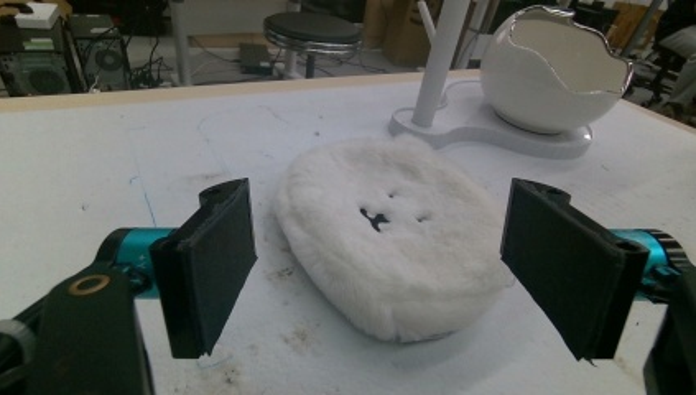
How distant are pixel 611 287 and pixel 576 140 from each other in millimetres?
368

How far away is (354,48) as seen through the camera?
112.2cm

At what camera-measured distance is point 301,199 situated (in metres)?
0.203

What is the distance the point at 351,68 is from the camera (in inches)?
94.70

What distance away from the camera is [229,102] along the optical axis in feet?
1.113

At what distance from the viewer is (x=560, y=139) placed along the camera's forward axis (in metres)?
0.365

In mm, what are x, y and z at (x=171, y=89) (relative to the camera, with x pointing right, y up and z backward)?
(-173, 106, -346)

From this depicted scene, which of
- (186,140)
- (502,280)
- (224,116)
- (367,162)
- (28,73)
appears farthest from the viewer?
(28,73)

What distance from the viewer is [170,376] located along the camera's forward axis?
14.0 centimetres

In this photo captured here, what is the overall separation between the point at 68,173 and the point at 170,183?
6.2 centimetres

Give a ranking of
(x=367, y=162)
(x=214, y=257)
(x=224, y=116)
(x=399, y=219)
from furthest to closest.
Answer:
(x=224, y=116), (x=367, y=162), (x=399, y=219), (x=214, y=257)

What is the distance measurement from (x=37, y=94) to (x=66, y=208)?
1285mm

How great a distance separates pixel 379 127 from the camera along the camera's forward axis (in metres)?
0.350

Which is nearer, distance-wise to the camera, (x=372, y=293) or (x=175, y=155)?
(x=372, y=293)

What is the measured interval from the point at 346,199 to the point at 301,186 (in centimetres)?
2.8

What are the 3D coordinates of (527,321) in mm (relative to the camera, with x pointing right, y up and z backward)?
(96, -67, -191)

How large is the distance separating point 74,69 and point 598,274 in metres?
1.586

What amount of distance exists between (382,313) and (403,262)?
2.9cm

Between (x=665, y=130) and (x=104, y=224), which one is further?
(x=665, y=130)

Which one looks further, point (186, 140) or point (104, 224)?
point (186, 140)

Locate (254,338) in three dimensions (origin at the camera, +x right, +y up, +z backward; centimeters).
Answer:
(-4.2, -6.3, -15.9)

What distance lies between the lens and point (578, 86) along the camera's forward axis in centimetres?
36.7

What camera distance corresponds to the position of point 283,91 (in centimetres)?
38.4
